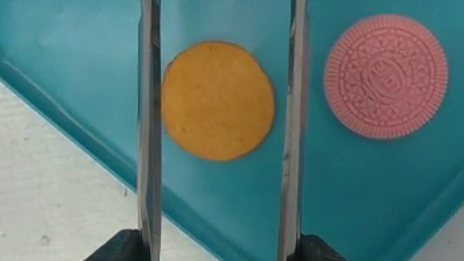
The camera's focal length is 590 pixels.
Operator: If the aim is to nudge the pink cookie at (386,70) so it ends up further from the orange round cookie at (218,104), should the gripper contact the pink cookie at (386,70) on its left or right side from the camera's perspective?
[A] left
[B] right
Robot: A
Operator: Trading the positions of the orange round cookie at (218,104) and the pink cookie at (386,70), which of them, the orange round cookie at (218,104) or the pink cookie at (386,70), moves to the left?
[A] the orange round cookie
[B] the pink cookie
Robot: B
